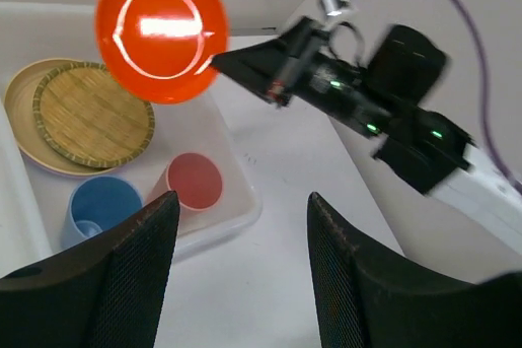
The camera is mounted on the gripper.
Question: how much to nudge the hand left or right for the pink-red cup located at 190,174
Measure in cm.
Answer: 9.1 centimetres to the left

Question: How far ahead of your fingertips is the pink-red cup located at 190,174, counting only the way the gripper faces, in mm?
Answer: ~256 millimetres

